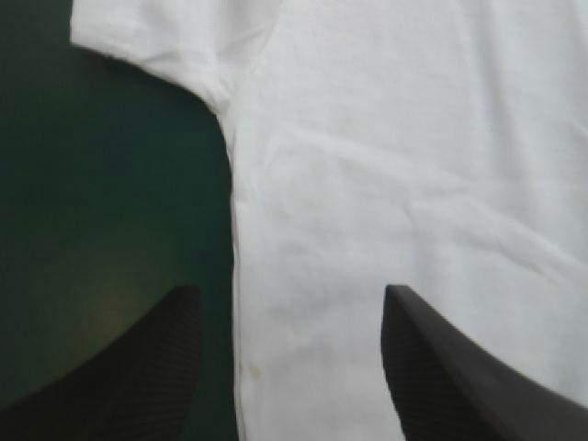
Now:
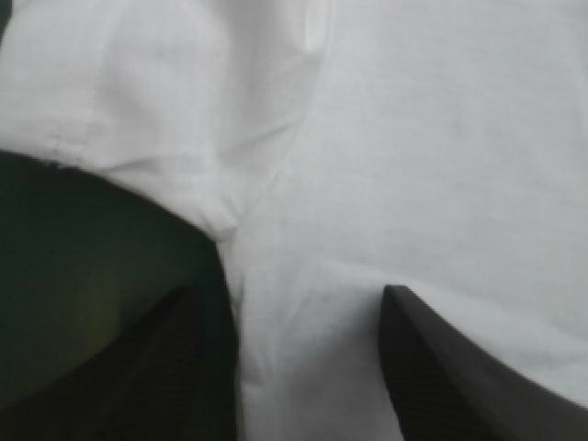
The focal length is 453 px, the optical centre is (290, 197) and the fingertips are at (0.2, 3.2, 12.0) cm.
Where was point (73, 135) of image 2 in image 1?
[124, 36]
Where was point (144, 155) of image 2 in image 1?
[169, 50]
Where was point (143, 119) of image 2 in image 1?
[168, 26]
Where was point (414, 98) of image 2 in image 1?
[349, 22]
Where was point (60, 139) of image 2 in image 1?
[116, 39]
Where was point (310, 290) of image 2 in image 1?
[280, 145]
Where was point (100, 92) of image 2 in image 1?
[141, 9]
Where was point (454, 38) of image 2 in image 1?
out of view
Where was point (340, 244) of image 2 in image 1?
[300, 115]
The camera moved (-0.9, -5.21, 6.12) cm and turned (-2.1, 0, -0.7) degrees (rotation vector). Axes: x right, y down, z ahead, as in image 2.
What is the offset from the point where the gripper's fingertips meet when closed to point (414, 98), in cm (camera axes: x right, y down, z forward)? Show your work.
Match in image 1: (349, 22)
Lens distortion: small
Without the rotation = (349, 22) rotated by (2.1, 0, 0.7) degrees = (352, 3)
Disparity in y = 3 - 98 = -95 px
Pixels from centre = 3 - 197 = -194 px
Depth = (focal length × move down - pixels from centre × move ahead) / disparity = (453 × (-5.21) - (-194) × 6.12) / (-95) = (-2360.13 - (-1187.28)) / (-95) = -1172.85 / (-95) = 12.3 cm
Right of the camera = (x - centre x) × depth / focal length = (414 - 290) × 12.3 / 453 = 3.4 cm
Down from the camera = (y - centre y) × depth / focal length = (98 - 197) × 12.3 / 453 = -2.7 cm
From the fingertips = (right, down, depth) - fingertips = (3.4, -2.7, 12.3) - (0.2, 3.2, 12.0) = (3.2, -5.9, 0.3) cm
Between the fingers? no
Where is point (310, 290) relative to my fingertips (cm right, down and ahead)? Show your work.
Match in image 1: (280, 145)
Lens distortion: small
Without the rotation = (280, 145) rotated by (2.1, 0, 0.7) degrees = (281, 128)
Disparity in y = 128 - 290 = -162 px
Pixels from centre = 128 - 197 = -69 px
Depth = (focal length × move down - pixels from centre × move ahead) / disparity = (453 × (-5.21) - (-69) × 6.12) / (-162) = (-2360.13 - (-422.28)) / (-162) = -1937.85 / (-162) = 12.0 cm
Right of the camera = (x - centre x) × depth / focal length = (310 - 290) × 12.0 / 453 = 0.5 cm
Down from the camera = (y - centre y) × depth / focal length = (290 - 197) × 12.0 / 453 = 2.5 cm
From the fingertips = (right, down, depth) - fingertips = (0.5, 2.5, 12.0) - (0.2, 3.2, 12.0) = (0.3, -0.7, 0.0) cm
Between the fingers? yes
